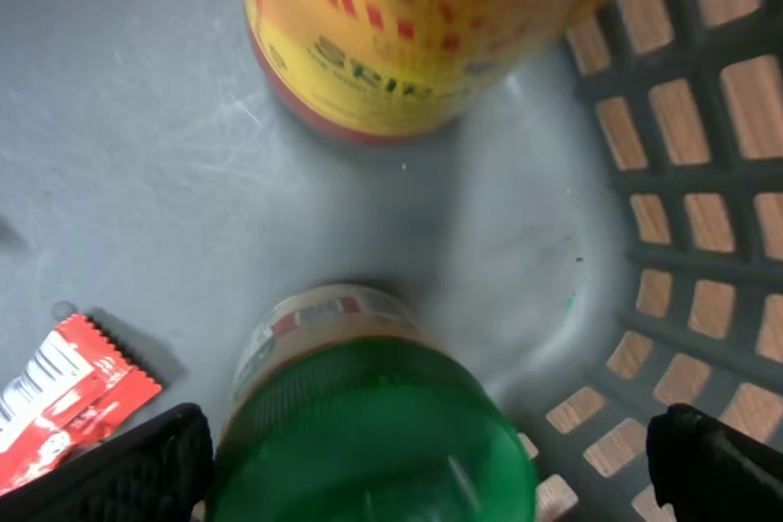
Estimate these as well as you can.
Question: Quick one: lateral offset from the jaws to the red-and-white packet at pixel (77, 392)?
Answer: left: 0.102 m

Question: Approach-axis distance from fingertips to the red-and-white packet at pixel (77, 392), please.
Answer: ~0.032 m

